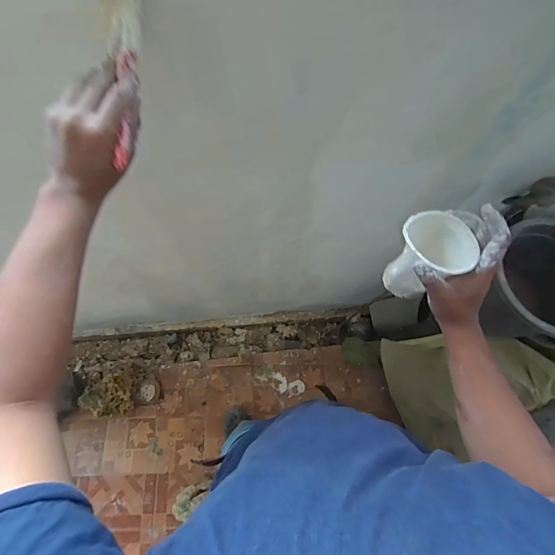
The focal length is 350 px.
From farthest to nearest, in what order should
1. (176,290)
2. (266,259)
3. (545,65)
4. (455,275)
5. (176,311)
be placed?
(176,311)
(176,290)
(266,259)
(545,65)
(455,275)

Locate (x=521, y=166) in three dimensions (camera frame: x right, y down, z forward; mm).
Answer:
(522, -239, 767)

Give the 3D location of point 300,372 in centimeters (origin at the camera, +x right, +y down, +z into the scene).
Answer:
(9.1, 41.4, 150.7)

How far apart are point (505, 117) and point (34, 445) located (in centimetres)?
79.5

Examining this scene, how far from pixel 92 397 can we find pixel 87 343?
0.476 m

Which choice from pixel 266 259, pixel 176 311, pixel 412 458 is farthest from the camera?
pixel 176 311

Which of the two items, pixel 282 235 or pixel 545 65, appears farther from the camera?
pixel 282 235

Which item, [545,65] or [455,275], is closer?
[455,275]

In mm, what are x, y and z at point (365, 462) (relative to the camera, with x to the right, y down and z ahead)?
(73, 155, 294)

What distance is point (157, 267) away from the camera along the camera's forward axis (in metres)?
1.033

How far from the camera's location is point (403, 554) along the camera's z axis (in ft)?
0.624

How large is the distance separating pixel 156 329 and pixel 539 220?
1.515 m

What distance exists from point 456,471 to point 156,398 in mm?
1392

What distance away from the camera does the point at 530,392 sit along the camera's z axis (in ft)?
3.303

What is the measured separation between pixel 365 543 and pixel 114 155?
37.1 cm

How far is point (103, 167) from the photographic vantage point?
34.3cm

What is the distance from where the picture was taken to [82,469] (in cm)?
134.1

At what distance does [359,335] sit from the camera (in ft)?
5.539

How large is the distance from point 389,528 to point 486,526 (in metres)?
0.060

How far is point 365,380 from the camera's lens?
1504 mm

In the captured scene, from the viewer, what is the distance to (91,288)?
116.2 centimetres

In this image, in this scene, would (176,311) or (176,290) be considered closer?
(176,290)

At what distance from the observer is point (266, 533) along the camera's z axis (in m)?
0.199
